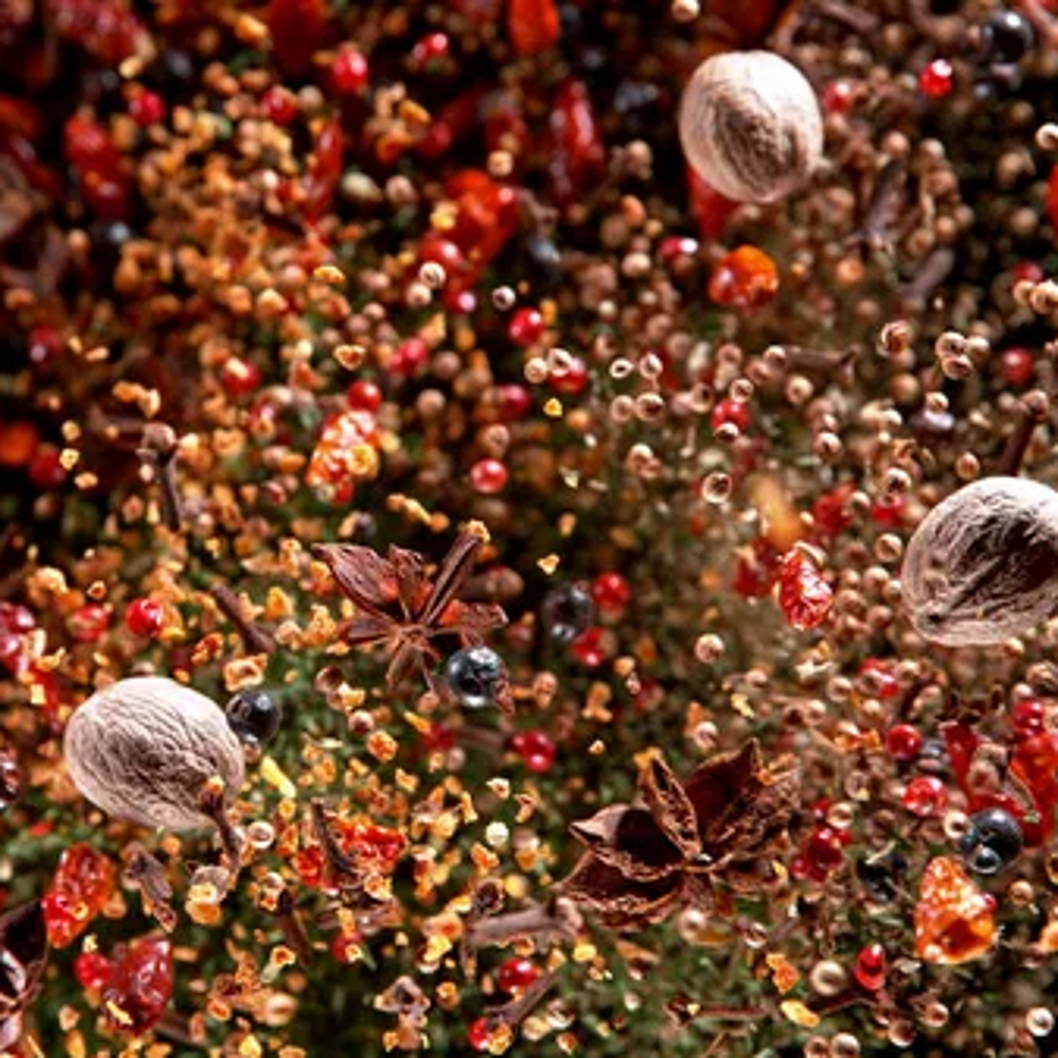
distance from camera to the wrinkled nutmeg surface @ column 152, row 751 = 383 millimeters
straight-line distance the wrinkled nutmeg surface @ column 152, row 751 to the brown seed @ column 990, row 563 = 98 millimeters
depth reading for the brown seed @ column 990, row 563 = 379 millimeters
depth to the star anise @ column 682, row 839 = 386 millimeters
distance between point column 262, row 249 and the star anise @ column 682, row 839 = 94 millimeters
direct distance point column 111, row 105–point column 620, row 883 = 125 millimeters
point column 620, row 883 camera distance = 390 millimeters
